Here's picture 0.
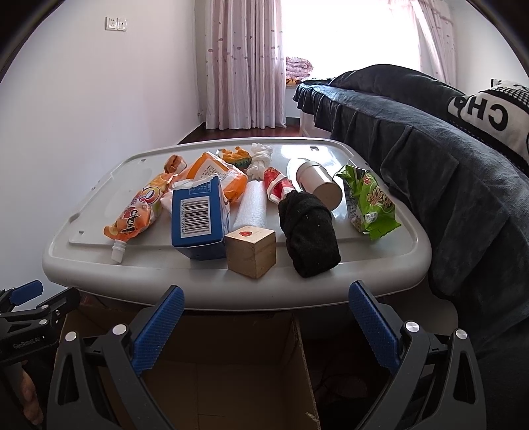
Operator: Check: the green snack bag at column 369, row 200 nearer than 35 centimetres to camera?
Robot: Yes
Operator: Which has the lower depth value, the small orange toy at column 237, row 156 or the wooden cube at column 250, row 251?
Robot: The wooden cube
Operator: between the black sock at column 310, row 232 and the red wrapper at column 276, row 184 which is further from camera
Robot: The red wrapper
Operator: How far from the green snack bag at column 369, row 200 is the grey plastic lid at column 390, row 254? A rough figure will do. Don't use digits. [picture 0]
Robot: Seven centimetres
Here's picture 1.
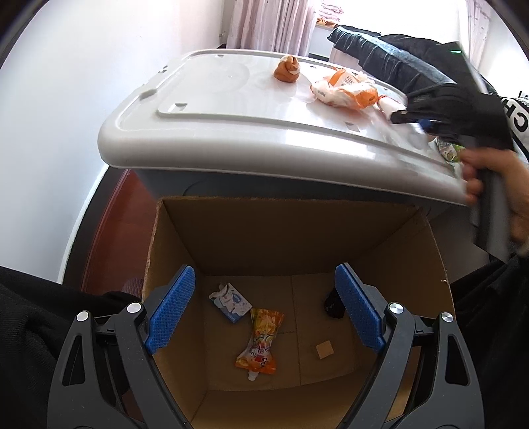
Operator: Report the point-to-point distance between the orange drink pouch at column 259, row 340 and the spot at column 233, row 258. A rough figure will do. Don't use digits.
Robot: Eighteen centimetres
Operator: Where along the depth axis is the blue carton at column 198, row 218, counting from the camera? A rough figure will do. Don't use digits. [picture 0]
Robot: Eighteen centimetres
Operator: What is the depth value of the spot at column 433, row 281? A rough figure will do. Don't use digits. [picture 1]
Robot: Twenty centimetres
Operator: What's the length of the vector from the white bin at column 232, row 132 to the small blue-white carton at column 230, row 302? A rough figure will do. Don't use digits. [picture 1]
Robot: Thirty-two centimetres
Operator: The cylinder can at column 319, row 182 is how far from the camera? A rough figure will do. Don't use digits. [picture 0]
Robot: Twenty-five centimetres
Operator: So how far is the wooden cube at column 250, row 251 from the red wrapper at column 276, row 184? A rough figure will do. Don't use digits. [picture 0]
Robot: Thirteen centimetres
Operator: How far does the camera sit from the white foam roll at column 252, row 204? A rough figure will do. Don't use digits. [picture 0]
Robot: Twenty-five centimetres
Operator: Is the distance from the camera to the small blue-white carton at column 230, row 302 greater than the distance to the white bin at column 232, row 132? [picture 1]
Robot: Yes
